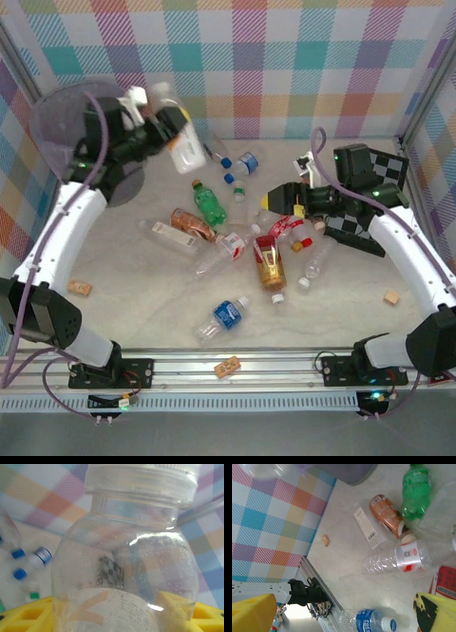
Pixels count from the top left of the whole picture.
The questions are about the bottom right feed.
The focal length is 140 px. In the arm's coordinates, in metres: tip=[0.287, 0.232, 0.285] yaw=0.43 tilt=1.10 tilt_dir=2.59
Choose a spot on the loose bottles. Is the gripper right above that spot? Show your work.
Loose bottles: pixel (403, 556)
Where the gripper would land: (448, 600)
Error right in the image ≈ -0.045 m
Error up in the image ≈ 0.088 m
Image right, in the arm's axes = (cos(yaw), sin(yaw)) = (cos(0.43), sin(0.43)) = (0.909, 0.417)
Image up, in the arm's axes = (-sin(yaw), cos(yaw)) = (-0.417, 0.909)
Move = error right × image right + error up × image up = -0.045 × (0.909, 0.417) + 0.088 × (-0.417, 0.909) = (-0.078, 0.061) m
New position = tip + move = (0.287, 0.232) + (-0.078, 0.061) = (0.209, 0.293) m
Distance to move = √((-0.078)² + 0.061²) = 0.099 m
Lined up (within 0.02 m)? 0.099 ≥ 0.02, so no
